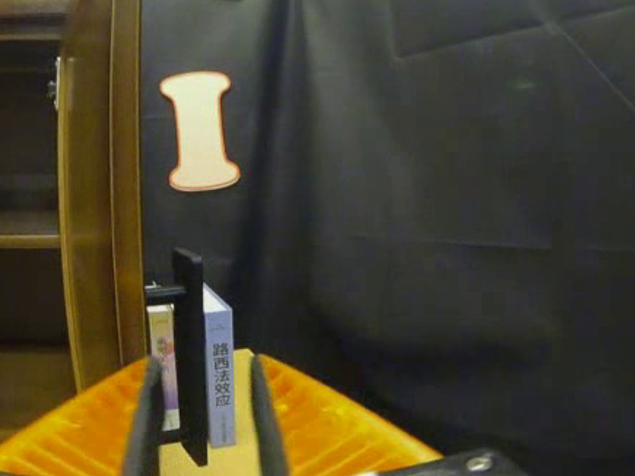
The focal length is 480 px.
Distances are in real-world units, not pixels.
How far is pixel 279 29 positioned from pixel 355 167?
524 mm

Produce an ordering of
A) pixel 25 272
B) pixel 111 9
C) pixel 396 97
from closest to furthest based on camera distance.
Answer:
pixel 111 9, pixel 25 272, pixel 396 97

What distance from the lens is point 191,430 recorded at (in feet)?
0.755

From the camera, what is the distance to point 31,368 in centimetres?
58.0

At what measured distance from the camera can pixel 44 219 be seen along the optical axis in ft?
1.584

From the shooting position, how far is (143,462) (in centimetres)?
8.7

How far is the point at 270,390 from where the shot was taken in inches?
5.02

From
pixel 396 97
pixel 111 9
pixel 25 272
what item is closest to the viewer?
pixel 111 9

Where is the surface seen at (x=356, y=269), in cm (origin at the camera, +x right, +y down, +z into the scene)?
(8.5, 7.7, 99.1)

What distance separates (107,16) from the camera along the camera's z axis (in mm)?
141

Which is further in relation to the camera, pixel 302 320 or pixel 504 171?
pixel 302 320

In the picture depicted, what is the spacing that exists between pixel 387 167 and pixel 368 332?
1.248 feet

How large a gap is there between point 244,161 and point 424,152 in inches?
20.28

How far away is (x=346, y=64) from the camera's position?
101.6cm

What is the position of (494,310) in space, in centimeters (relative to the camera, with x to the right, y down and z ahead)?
(30.5, 14.8, 75.9)

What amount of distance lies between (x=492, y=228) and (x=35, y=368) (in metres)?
0.759

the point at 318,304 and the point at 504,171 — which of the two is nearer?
the point at 504,171

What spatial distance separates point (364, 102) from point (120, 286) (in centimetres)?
91.0

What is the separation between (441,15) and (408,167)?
1.132ft

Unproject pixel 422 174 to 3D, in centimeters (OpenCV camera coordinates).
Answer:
(20.3, -12.8, 87.1)

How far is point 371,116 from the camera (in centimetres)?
96.6

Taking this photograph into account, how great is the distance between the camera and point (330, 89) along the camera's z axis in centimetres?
103.8

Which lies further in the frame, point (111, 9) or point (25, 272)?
point (25, 272)
